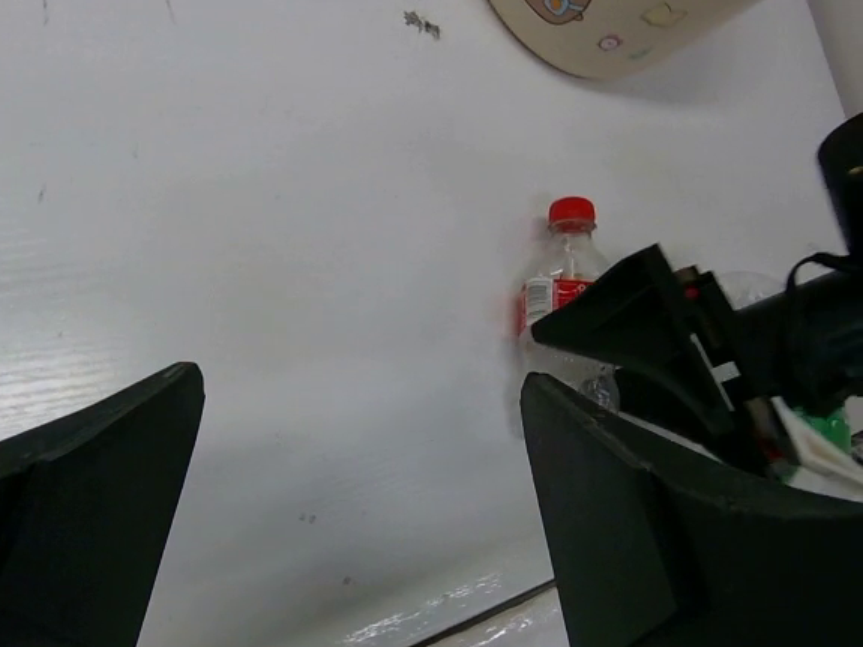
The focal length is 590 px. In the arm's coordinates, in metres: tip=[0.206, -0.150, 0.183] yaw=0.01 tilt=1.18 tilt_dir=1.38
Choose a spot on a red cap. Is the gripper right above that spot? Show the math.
Red cap: at (571, 207)
Going straight down, the gripper lands at: (218, 422)
Offset right in the image ≈ 0.208 m
Offset up in the image ≈ 0.146 m
Image right, in the arm's axes = (cos(yaw), sin(yaw)) = (cos(0.01), sin(0.01)) = (1.000, 0.010)
Image up, in the arm's axes = (-sin(yaw), cos(yaw)) = (-0.010, 1.000)
Move = offset right × image right + offset up × image up = 0.208 × (1.000, 0.010) + 0.146 × (-0.010, 1.000) = (0.207, 0.148) m
New position = tip + move = (0.206, -0.150) + (0.207, 0.148) = (0.413, -0.002) m
Length of the move = √(0.207² + 0.148²) = 0.254 m
Lined up (within 0.02 m)? 0.254 ≥ 0.02, so no
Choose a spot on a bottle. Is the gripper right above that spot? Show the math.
Bottle: at (571, 263)
Going straight down, the gripper lands at: (218, 422)
Offset right in the image ≈ 0.200 m
Offset up in the image ≈ 0.104 m
Image right, in the arm's axes = (cos(yaw), sin(yaw)) = (cos(0.01), sin(0.01)) = (1.000, 0.010)
Image up, in the arm's axes = (-sin(yaw), cos(yaw)) = (-0.010, 1.000)
Move = offset right × image right + offset up × image up = 0.200 × (1.000, 0.010) + 0.104 × (-0.010, 1.000) = (0.199, 0.106) m
New position = tip + move = (0.206, -0.150) + (0.199, 0.106) = (0.405, -0.044) m
Length of the move = √(0.199² + 0.106²) = 0.225 m
Lined up (within 0.02 m)? 0.225 ≥ 0.02, so no
